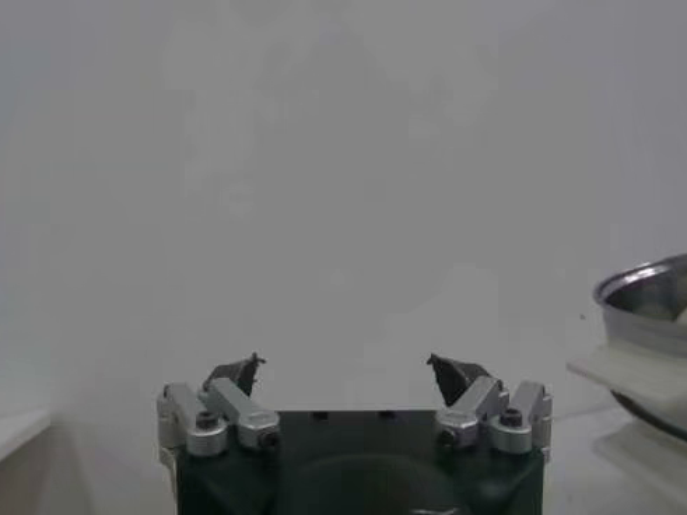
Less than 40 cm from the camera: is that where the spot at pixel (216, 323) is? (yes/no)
no
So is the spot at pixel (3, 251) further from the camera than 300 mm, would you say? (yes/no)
yes
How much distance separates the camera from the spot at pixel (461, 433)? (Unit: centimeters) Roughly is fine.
15 cm
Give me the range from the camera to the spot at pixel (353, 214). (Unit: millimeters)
588 mm
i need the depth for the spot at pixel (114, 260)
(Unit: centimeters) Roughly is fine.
57 cm
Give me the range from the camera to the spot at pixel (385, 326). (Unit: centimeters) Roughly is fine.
61 cm
